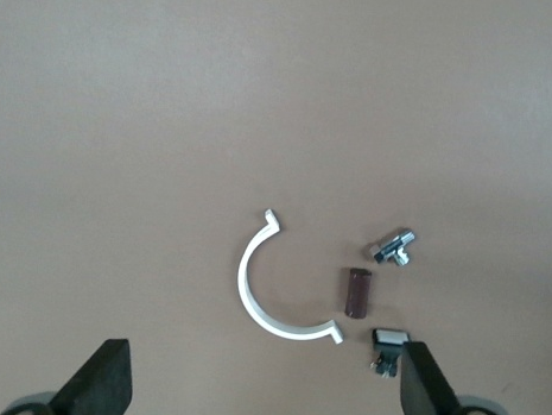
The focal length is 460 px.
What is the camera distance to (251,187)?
605 mm

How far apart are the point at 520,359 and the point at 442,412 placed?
0.605 metres

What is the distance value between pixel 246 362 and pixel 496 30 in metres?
0.544

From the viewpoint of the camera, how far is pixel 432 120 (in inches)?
22.44

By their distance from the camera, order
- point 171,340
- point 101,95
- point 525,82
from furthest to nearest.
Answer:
1. point 171,340
2. point 101,95
3. point 525,82

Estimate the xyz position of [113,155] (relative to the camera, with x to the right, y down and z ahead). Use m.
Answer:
(-0.214, -0.069, 0.612)

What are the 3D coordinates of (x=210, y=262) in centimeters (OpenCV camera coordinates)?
(-8.8, 7.3, 62.9)

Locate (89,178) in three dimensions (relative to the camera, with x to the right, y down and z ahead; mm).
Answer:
(-248, -38, 620)

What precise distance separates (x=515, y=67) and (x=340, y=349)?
432 mm

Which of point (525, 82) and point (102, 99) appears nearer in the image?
point (525, 82)

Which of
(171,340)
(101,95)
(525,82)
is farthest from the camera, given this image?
(171,340)

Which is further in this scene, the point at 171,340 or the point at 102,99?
the point at 171,340

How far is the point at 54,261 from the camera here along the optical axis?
647mm

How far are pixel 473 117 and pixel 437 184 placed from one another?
3.76 inches

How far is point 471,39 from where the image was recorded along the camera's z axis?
1.796 feet

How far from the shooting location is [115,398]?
0.476 feet

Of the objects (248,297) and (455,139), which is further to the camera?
(248,297)

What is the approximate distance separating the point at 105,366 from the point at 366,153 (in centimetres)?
49.2

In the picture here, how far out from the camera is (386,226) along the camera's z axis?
1.970 ft

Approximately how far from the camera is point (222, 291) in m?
0.636

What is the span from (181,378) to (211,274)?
0.164m

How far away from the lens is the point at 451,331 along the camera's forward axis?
24.42 inches

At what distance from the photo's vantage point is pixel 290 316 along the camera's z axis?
63.5 cm
